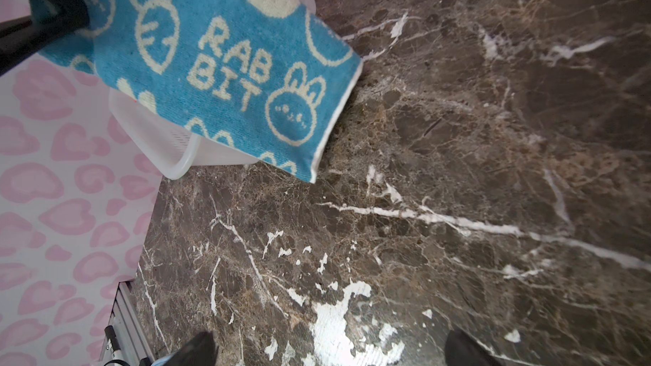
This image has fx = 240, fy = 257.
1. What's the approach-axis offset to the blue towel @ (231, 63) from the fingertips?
Still 6.6 inches.
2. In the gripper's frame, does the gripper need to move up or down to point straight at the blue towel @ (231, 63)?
Move the gripper up.
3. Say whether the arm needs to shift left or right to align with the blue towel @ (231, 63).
Should be left.
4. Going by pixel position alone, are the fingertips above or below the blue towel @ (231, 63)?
The fingertips appear below the blue towel @ (231, 63) in the shot.
